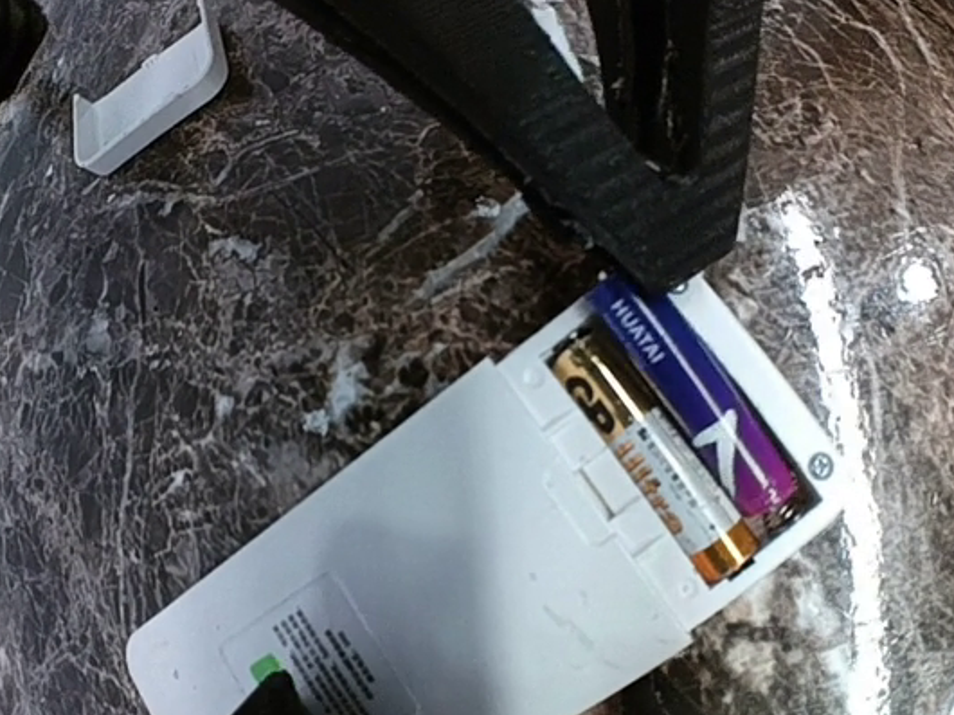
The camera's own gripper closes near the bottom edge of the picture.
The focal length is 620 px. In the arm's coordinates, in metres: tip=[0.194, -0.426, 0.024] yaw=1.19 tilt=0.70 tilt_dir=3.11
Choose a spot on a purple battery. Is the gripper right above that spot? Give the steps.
Purple battery: pixel (724, 429)
Spot straight below the gripper: (466, 700)
Error right in the image ~ 0.041 m
Error up in the image ~ 0.042 m
Image right, in the arm's axes = (cos(yaw), sin(yaw)) = (cos(1.19), sin(1.19)) = (0.372, 0.928)
Image up, in the arm's axes = (-sin(yaw), cos(yaw)) = (-0.928, 0.372)
Move = error right * image right + error up * image up = 0.041 * (0.372, 0.928) + 0.042 * (-0.928, 0.372) = (-0.024, 0.054) m
Goal = tip + move = (0.194, -0.426) + (-0.024, 0.054) = (0.170, -0.372) m
Length of the move = sqrt((-0.024)**2 + 0.054**2) = 0.059 m
Lined up (within 0.02 m)? 0.059 >= 0.02, so no
